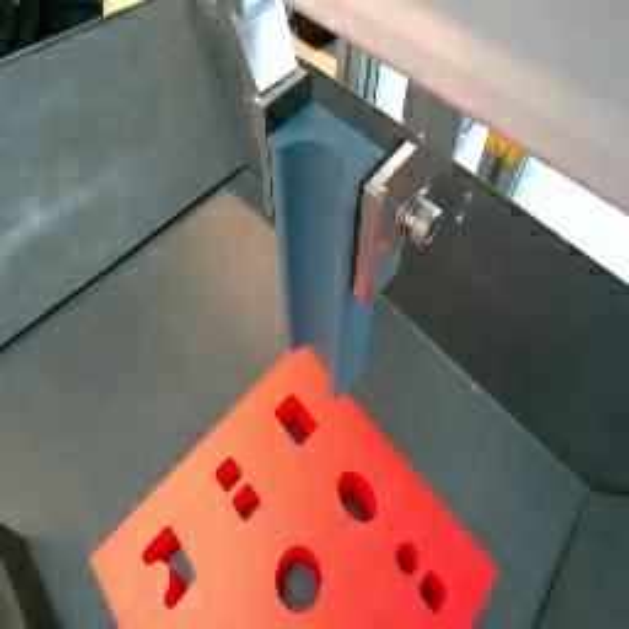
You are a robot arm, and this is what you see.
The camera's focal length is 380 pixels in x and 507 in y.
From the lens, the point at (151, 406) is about 411 mm away.
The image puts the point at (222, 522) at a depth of 311 mm.
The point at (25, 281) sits 447 mm from the camera.
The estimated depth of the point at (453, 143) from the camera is 97 mm.
